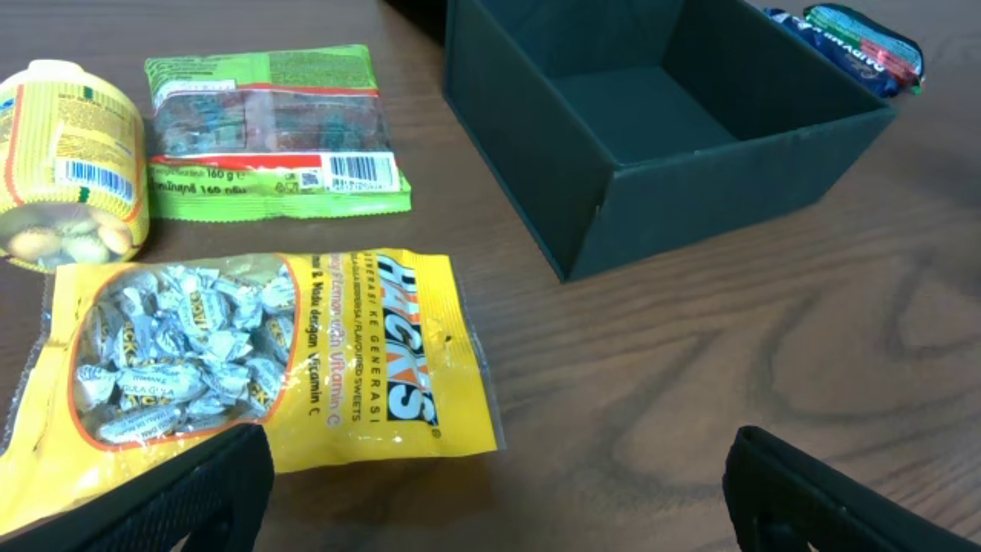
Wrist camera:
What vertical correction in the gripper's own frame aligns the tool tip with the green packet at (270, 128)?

0.026 m up

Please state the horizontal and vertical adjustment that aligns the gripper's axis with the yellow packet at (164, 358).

0.122 m left, 0.035 m down

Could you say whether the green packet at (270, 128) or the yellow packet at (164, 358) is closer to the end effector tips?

The yellow packet

